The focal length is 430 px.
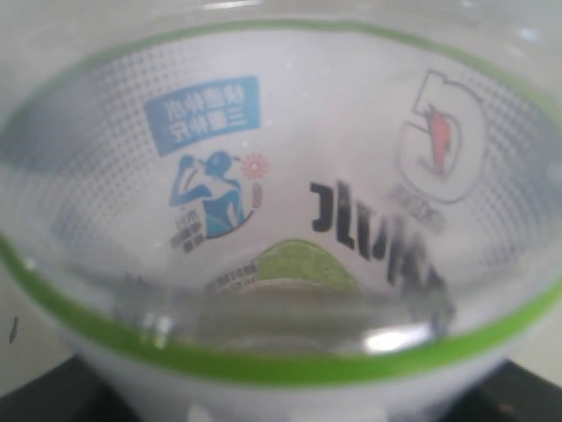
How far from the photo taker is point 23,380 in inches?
7.03

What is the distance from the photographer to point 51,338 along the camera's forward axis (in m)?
0.193

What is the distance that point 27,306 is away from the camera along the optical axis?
0.679ft

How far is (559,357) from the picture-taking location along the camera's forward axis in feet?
0.574

